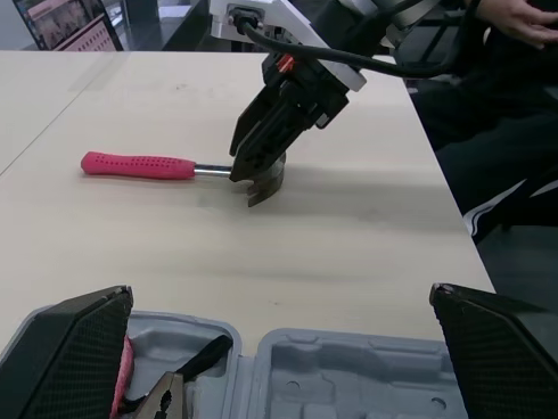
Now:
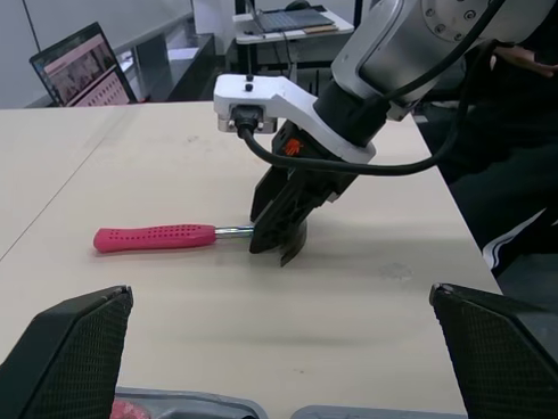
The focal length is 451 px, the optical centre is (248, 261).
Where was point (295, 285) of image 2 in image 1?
[275, 225]
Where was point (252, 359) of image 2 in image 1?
[229, 289]
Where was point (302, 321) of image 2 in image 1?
[279, 258]
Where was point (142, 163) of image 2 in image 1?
[128, 108]
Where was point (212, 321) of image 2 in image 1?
[192, 255]
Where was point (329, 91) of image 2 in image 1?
moved
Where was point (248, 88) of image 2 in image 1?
moved
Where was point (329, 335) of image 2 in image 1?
[305, 271]
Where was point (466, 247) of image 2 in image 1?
[442, 197]
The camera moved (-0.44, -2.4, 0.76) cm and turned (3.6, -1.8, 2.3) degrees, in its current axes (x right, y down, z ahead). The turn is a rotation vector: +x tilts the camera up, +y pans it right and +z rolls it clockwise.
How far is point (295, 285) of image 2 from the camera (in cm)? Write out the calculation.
Same point in image 1: (275, 225)
Lens distortion: small
Corrected for the turn = (275, 225) rotated by (-3.6, 1.8, -2.3) degrees = (288, 252)
Shift in y = 252 − 285 = -33 px
Pixels from centre = 252 − 261 = -9 px
Depth = (focal length × move down − pixels from centre × move ahead) / shift = (451 × (-2.4) − (-9) × 0.76) / (-33) = (-1082.4 − (-6.84)) / (-33) = -1075.56 / (-33) = 32.6 cm
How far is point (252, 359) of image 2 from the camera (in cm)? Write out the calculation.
Same point in image 1: (229, 289)
Lens distortion: small
Corrected for the turn = (229, 289) rotated by (-3.6, 1.8, -2.3) degrees = (245, 318)
Shift in y = 318 − 359 = -41 px
Pixels from centre = 318 − 261 = 57 px
Depth = (focal length × move down − pixels from centre × move ahead) / shift = (451 × (-2.4) − 57 × 0.76) / (-41) = (-1082.4 − 43.32) / (-41) = -1125.72 / (-41) = 27.5 cm
